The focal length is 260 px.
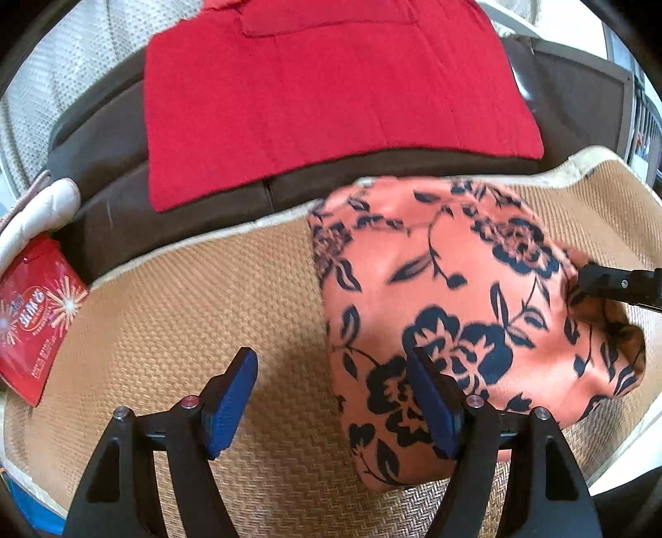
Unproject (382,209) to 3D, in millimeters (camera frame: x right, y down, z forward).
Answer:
(55, -77, 258)

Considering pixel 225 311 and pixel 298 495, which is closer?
pixel 298 495

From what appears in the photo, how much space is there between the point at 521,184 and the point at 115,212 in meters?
0.96

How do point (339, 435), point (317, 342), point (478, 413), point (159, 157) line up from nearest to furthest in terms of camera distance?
point (478, 413), point (339, 435), point (317, 342), point (159, 157)

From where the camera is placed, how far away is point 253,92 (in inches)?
16.19

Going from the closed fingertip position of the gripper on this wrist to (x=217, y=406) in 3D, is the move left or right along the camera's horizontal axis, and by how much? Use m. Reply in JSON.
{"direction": "left", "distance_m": 0.040}

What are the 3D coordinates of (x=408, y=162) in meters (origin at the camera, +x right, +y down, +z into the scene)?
(0.164, -0.253, 0.477)

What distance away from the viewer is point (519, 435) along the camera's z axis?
0.191 feet

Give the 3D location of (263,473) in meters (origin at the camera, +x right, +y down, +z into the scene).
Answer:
(-0.061, 0.173, 0.180)

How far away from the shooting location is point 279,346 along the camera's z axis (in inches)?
10.65

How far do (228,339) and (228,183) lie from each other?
0.33 m

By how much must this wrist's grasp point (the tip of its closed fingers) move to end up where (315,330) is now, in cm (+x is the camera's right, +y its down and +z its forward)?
(-1.6, 1.7, 14.8)

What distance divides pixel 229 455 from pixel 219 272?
25.5 centimetres

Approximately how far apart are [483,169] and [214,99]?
0.62m

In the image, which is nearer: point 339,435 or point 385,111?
point 339,435

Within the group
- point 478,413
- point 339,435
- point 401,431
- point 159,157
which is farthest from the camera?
point 159,157

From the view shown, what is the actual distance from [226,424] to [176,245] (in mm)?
466

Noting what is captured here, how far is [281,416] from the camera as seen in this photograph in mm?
218

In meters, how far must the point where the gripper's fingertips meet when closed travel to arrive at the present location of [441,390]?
0.06

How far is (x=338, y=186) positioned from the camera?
491mm

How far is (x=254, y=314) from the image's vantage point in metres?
0.30

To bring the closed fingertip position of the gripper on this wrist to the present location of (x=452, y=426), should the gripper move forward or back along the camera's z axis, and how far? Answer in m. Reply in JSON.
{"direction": "back", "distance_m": 0.062}

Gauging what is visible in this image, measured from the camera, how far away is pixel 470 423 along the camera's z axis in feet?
0.22

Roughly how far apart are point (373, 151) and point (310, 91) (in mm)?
186

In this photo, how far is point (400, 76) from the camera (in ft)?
1.34

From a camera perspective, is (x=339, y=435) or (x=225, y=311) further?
(x=225, y=311)

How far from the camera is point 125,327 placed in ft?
1.03
